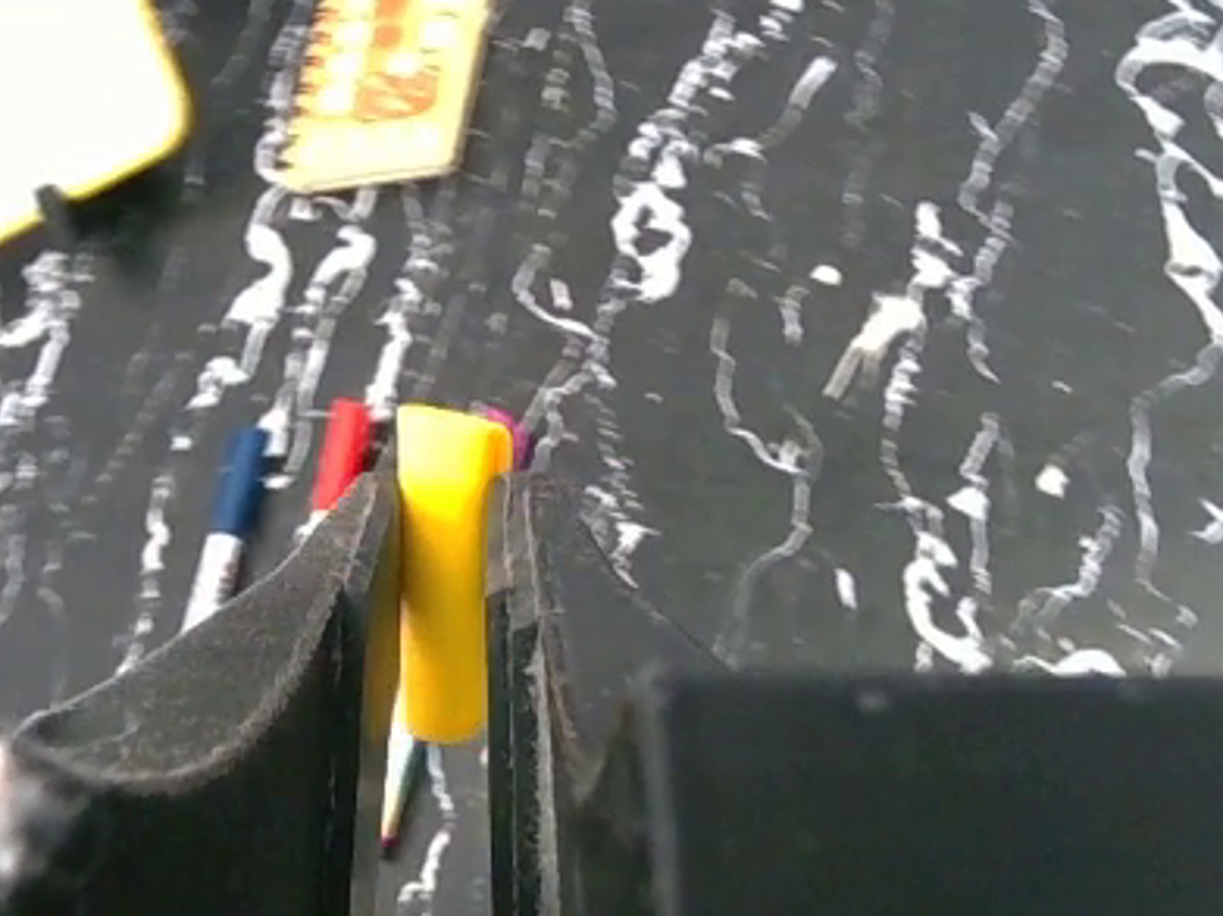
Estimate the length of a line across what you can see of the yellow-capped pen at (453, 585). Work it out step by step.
True span ≈ 4.2 cm
Edges: (453, 411), (453, 742)
Span in the image = 742 − 411 = 331 px
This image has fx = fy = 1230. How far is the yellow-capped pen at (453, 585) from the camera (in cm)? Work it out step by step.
Distance from the camera = focal length × true span ÷ span in the image = 1230 × 4.2 ÷ 331 = 15.6 cm
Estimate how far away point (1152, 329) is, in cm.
31.5
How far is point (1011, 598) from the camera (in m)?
0.31
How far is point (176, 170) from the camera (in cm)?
54.8
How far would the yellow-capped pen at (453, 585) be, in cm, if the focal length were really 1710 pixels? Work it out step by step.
Distance from the camera = focal length × true span ÷ span in the image = 1710 × 4.2 ÷ 331 = 21.7 cm
